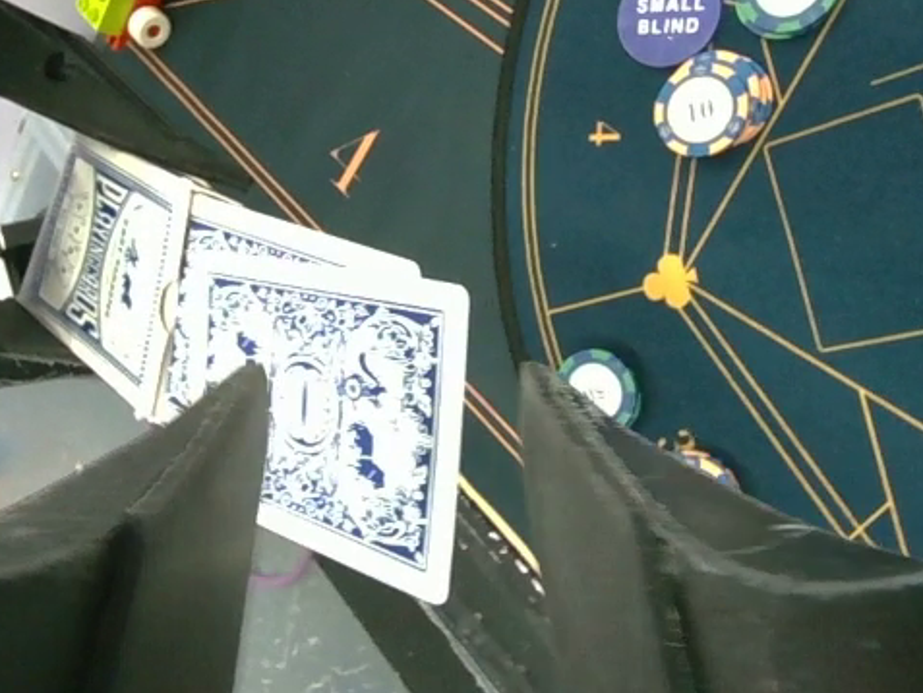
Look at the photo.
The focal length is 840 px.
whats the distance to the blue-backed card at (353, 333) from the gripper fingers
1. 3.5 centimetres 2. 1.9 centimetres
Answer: 1. 3.5 centimetres
